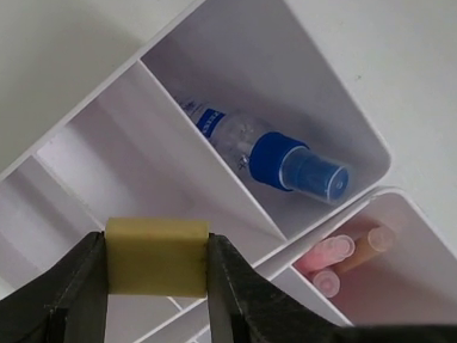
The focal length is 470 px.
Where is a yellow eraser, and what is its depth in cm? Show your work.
Pixel: (155, 256)
Opposite edges: (154, 294), (157, 219)
Apparent size = √((157 - 154)² + (294 - 219)²) = 75 px
Actual size ≈ 2.4 cm
Distance from the camera = focal length × actual size / apparent size = 470 × 2.4 / 75 = 15.0 cm
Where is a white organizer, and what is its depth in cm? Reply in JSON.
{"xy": [123, 155], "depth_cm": 27.8}
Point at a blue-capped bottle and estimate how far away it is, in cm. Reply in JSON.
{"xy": [261, 154], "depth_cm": 20.0}
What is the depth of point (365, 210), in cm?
20.3
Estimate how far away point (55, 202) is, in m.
0.27
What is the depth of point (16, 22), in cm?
25.7
